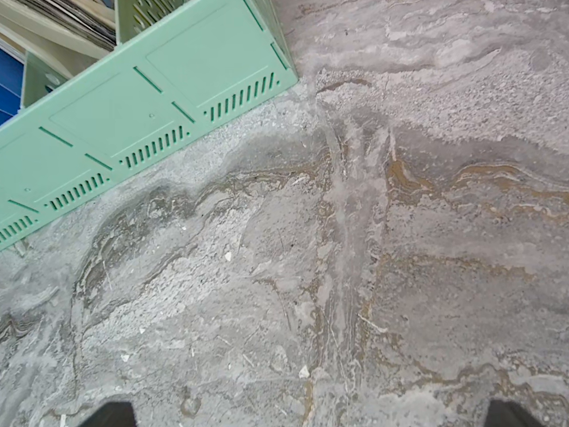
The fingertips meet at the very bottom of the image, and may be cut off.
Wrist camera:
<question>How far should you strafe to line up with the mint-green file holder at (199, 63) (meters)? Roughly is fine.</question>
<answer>Maybe 0.08 meters to the left.</answer>
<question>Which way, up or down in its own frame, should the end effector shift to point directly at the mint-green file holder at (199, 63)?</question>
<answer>Move up.</answer>
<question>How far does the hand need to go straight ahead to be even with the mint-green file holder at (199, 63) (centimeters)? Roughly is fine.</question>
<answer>Still 20 centimeters.</answer>
